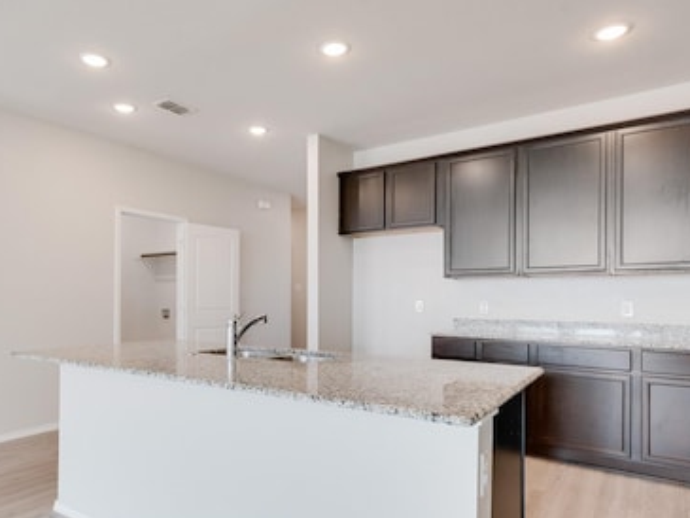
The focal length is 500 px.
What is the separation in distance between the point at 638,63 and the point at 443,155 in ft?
4.58

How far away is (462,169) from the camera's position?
4.21 meters

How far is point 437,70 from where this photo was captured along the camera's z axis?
10.8 feet

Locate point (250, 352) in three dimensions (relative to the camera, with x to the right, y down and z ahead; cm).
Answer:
(-56, 55, 282)

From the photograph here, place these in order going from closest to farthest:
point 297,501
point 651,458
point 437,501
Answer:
point 437,501, point 297,501, point 651,458

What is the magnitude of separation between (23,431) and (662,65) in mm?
5183

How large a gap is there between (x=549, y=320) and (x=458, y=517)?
2.96 metres

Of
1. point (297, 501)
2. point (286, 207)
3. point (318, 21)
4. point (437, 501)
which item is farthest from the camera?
point (286, 207)

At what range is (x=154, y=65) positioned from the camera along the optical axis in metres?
3.09

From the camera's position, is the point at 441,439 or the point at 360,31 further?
the point at 360,31

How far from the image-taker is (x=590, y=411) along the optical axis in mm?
3473

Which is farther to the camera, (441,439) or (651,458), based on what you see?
(651,458)

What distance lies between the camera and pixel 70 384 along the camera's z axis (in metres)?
2.48

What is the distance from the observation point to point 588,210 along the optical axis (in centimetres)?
374

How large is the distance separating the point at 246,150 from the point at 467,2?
9.20 feet

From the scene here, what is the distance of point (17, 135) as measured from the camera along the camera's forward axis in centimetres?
383

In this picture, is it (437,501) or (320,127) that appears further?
(320,127)

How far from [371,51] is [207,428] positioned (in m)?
2.27

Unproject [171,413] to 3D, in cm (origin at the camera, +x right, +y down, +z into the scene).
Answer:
(-76, 67, 206)

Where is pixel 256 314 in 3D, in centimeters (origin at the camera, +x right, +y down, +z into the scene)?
(-117, 74, 633)

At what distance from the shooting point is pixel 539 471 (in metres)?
3.38

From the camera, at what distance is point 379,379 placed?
5.78ft

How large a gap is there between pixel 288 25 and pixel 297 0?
0.75ft
